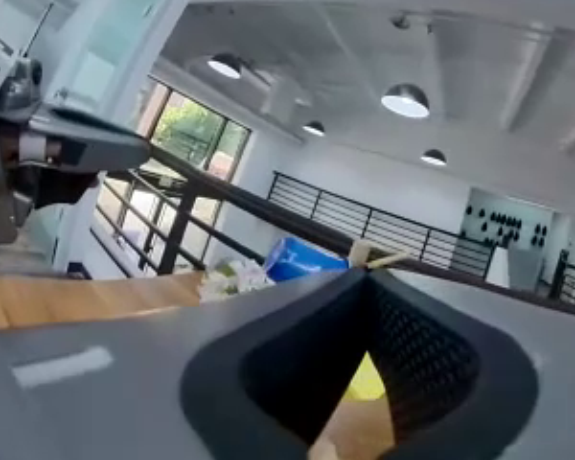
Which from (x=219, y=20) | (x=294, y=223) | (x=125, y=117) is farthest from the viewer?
(x=219, y=20)

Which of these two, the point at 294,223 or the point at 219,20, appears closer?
the point at 294,223

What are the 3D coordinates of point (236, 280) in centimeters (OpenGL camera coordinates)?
(-10.7, -10.7, -65.2)

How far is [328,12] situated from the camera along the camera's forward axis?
314.0 cm

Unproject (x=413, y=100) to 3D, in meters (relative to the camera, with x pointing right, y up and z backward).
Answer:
(1.140, 1.159, -2.300)

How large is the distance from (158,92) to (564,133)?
8345 millimetres

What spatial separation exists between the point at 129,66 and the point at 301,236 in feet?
4.828

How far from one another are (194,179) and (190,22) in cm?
418.8

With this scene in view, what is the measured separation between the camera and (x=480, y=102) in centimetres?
423.9

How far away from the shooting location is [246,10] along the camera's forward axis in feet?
12.800

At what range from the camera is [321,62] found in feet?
16.310

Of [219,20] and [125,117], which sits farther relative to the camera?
[219,20]

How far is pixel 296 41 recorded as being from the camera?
4446 millimetres

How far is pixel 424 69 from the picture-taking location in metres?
3.899

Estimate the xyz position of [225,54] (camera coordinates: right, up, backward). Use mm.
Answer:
(-1027, 2419, -3731)

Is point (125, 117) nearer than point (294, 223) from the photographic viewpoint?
No

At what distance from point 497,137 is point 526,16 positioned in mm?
5746

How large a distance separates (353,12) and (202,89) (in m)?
3.230

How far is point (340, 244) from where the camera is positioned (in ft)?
3.572

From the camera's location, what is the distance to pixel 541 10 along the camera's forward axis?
25.04 inches

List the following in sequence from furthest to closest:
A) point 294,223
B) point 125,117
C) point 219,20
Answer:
point 219,20, point 125,117, point 294,223

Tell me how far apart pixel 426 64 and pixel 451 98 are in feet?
4.309

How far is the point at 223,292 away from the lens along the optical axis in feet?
1.997
